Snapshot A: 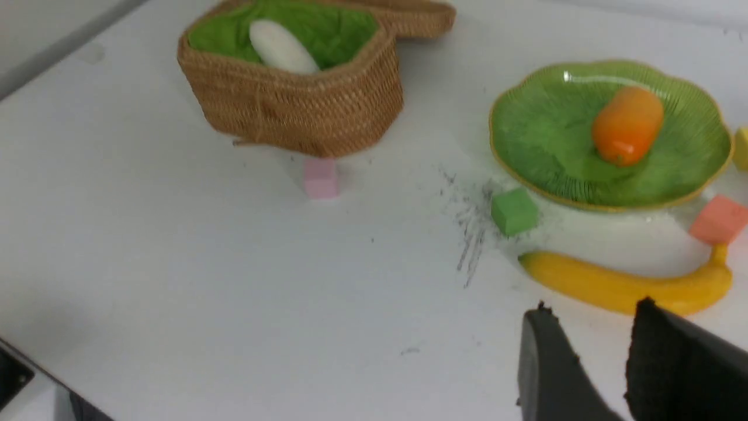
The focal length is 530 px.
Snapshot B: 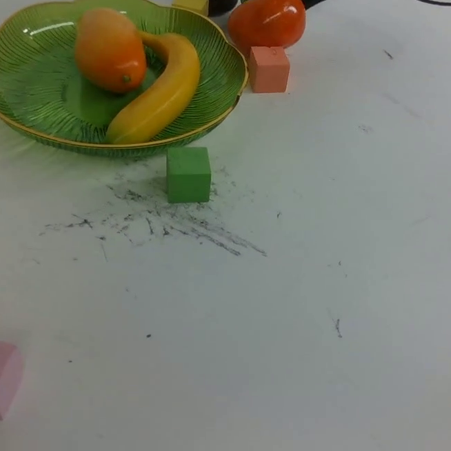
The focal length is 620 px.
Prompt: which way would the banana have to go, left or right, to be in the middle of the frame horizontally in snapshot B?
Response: right

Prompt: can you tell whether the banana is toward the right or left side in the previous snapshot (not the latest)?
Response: right

